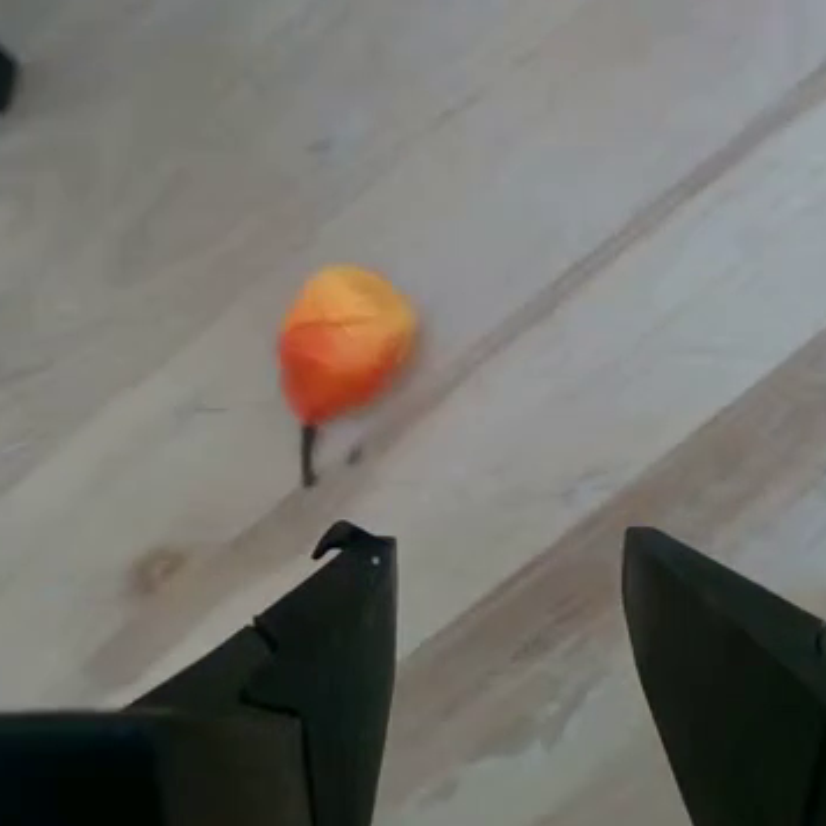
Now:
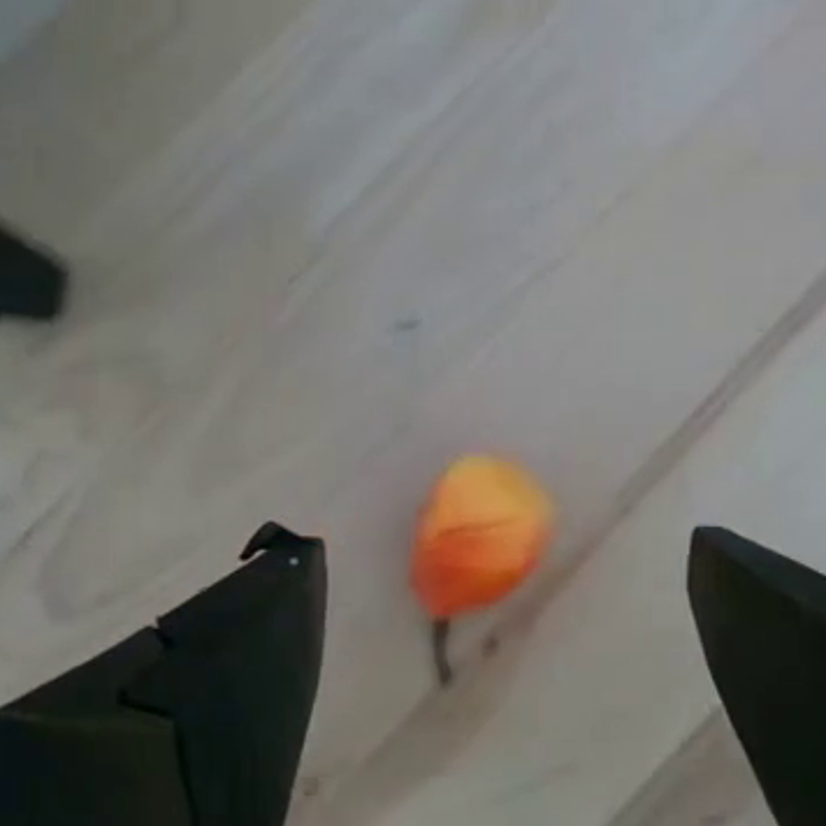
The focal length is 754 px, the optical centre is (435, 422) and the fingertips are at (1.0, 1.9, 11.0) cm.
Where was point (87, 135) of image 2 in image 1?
out of view
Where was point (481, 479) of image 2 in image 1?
[342, 281]
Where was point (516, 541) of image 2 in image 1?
[368, 342]
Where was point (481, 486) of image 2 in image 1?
[340, 287]
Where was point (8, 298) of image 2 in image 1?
out of view
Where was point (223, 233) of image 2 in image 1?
[165, 44]
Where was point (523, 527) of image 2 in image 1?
[376, 329]
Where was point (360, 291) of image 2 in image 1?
[281, 112]
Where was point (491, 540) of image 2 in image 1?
[343, 338]
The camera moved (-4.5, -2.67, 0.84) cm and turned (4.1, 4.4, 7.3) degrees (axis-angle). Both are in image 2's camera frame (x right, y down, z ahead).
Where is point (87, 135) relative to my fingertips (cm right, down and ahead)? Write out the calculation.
In image 1: out of view, so can't triangulate
Depth by eye ≈ 19.3 cm
Right of the camera = (x − centre x) × depth ÷ focal length = (87 − 435) × 19.3 ÷ 754 = -8.9 cm
Down from the camera = (y − centre y) × depth ÷ focal length = (135 − 422) × 19.3 ÷ 754 = -7.3 cm
Offset = (right, down, depth) − fingertips = (-8.9, -7.3, 19.3) − (1.0, 1.9, 11.0) = (-9.9, -9.2, 8.3) cm
Between the fingers? no
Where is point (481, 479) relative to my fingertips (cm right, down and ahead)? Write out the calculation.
In image 1: (342, 281)
Lens distortion: small
Without the rotation = (342, 281) rotated by (-4.1, -4.4, -7.3) degrees = (270, 351)
Disparity in x = 270 − 481 = -211 px
Pixels from centre = 270 − 435 = -165 px
Depth = (focal length × move right − pixels from centre × move ahead) ÷ disparity = (754 × (-4.5) − (-165) × 0.84) ÷ (-211) = (-3393 − (-138.6)) ÷ (-211) = -3254.4 ÷ (-211) = 15.4 cm
Right of the camera = (x − centre x) × depth ÷ focal length = (481 − 435) × 15.4 ÷ 754 = 0.9 cm
Down from the camera = (y − centre y) × depth ÷ focal length = (479 − 422) × 15.4 ÷ 754 = 1.2 cm
Offset = (right, down, depth) − fingertips = (0.9, 1.2, 15.4) − (1.0, 1.9, 11.0) = (-0.1, -0.7, 4.4) cm
Between the fingers? no
